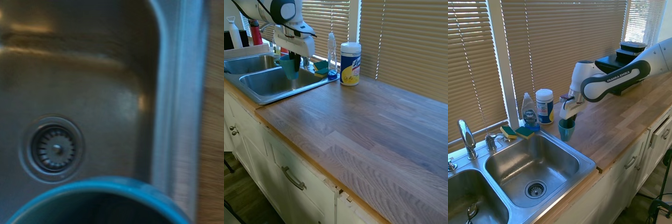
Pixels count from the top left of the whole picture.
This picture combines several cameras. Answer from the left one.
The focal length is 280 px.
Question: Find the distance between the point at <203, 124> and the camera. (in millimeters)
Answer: 286

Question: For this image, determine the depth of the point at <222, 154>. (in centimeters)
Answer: 28

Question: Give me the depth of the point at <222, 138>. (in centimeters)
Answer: 28

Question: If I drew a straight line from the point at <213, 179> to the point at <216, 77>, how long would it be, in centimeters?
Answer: 10

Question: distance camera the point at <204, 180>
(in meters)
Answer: 0.28

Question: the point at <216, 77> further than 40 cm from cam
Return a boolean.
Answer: false

